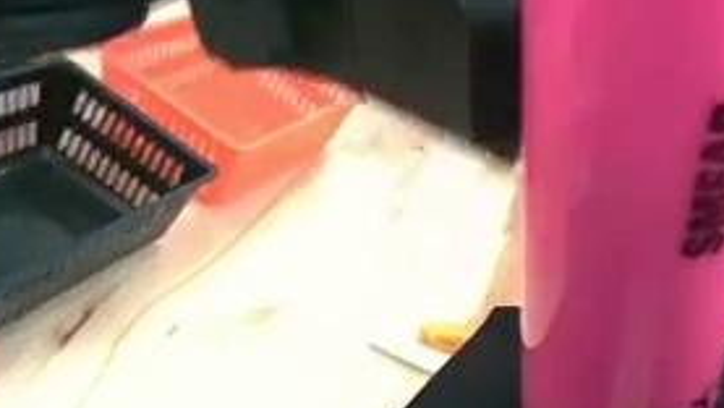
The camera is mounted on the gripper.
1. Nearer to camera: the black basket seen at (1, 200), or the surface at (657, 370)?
surface at (657, 370)
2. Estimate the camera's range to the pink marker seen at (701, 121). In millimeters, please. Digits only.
50
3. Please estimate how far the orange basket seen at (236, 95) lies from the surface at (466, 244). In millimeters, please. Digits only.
193
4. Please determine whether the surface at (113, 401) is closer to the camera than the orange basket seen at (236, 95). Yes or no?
Yes.
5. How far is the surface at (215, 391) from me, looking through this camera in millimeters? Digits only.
426
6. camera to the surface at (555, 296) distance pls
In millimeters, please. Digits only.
63
